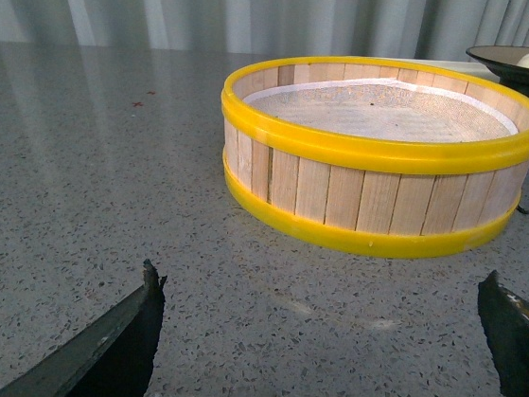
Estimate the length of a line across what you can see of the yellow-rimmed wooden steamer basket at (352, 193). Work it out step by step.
Real size ≈ 18.2 cm
Edges: (226, 138), (524, 175)
Size in pixels = √((524 − 226)² + (175 − 138)²) = 300 px
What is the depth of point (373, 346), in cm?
16.1
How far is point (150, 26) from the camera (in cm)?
69.8
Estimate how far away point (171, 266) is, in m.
0.199
